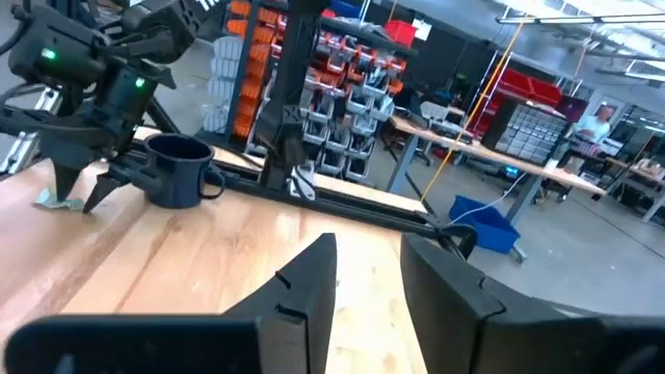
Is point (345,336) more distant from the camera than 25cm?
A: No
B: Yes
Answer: B
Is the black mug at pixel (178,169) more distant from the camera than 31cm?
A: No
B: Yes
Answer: B
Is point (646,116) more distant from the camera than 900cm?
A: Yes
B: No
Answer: B
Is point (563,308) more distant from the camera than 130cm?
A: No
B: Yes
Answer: B
